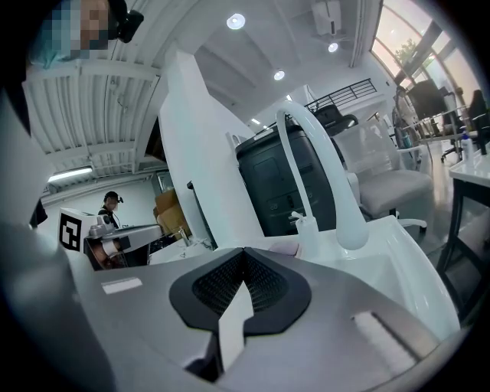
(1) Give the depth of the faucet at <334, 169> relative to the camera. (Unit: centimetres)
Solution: 7.8
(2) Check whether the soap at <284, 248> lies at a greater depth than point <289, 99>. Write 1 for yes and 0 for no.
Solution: 0
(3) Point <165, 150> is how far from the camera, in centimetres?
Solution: 131.3
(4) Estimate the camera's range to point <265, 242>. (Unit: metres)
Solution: 0.425
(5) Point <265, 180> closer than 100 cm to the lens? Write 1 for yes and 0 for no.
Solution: 1
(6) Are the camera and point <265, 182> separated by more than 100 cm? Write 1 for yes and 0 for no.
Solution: 0
